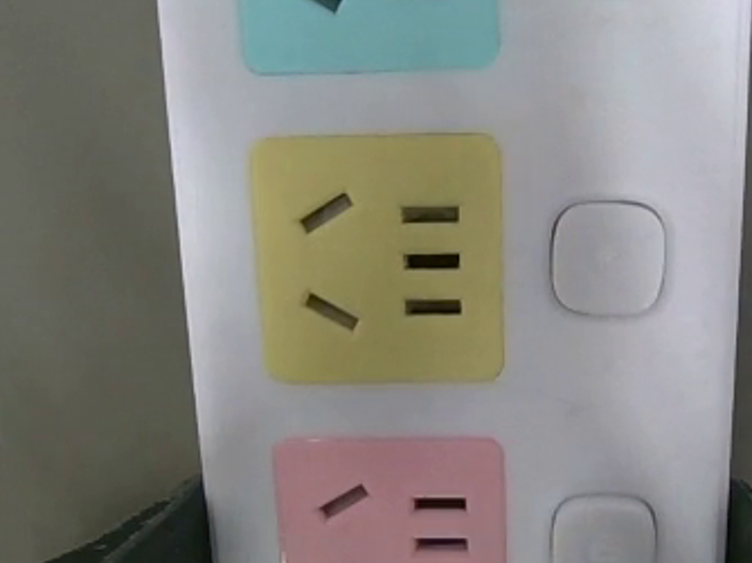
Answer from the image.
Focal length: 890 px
Q: For a two-finger grasp, how wide is the yellow plug located at (377, 226) (m)?
A: 0.03 m
Q: The yellow plug located at (377, 226) is how far from the camera?
[A] 0.34 m
[B] 0.20 m
[C] 0.07 m
[D] 0.12 m
A: [D] 0.12 m
